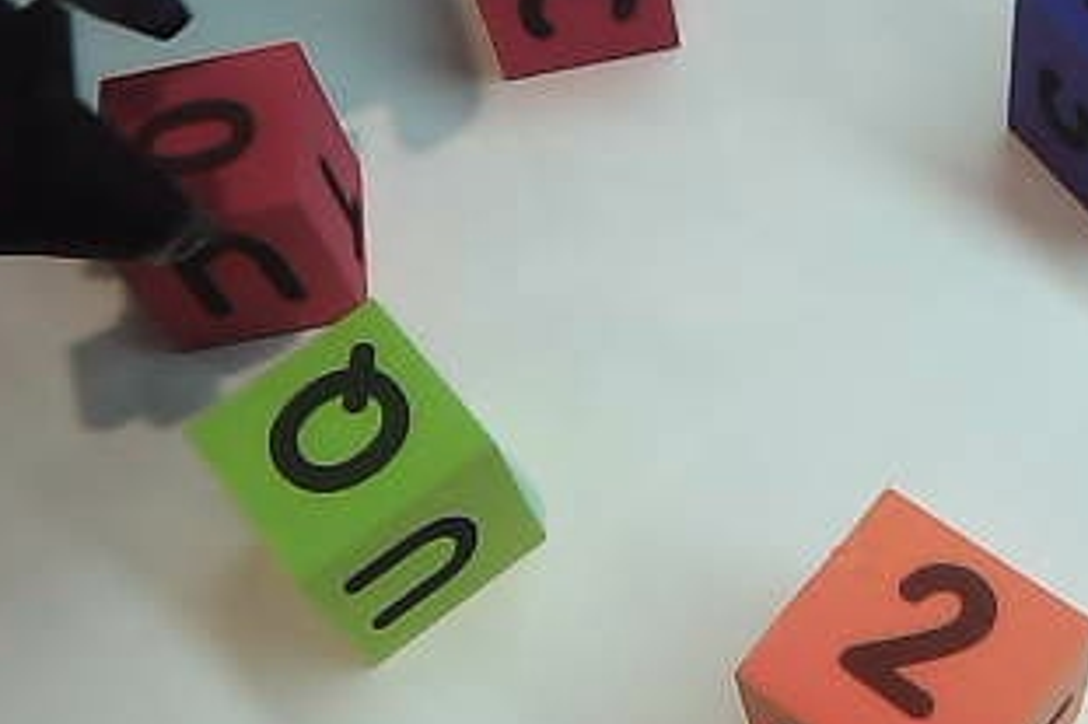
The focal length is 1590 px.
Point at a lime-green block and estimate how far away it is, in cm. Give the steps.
Location: (348, 449)
Edge pixels: (279, 360), (462, 599)
Size in the image = sqrt((462 - 279)^2 + (599 - 360)^2) = 301 px
Actual size: about 6.8 cm
Depth = focal length * actual size / size in the image = 1590 * 6.8 / 301 = 35.9 cm
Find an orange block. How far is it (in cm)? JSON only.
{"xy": [914, 683], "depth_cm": 30.2}
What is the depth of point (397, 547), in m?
0.34
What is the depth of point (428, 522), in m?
0.34
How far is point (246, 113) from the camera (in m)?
0.39
